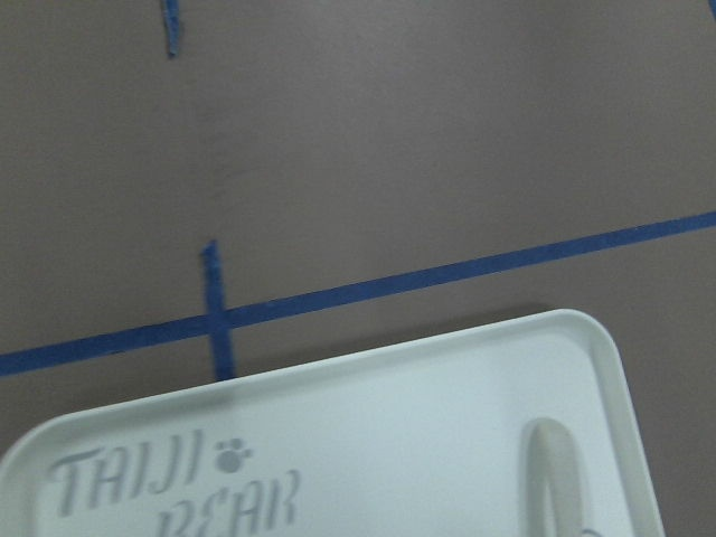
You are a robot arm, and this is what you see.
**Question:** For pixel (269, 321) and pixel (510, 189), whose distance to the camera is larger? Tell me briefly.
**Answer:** Pixel (510, 189), I'd say.

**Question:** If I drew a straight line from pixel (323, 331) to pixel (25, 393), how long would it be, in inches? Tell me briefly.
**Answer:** Straight line: 5.2 inches.

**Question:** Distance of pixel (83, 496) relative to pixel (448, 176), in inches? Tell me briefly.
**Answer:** About 9.1 inches.

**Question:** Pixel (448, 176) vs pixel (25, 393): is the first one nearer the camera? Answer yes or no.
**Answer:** No

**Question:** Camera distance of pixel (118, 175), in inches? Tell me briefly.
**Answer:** Roughly 9.7 inches.

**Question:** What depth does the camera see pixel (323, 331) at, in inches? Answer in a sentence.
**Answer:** It's roughly 10.0 inches from the lens.

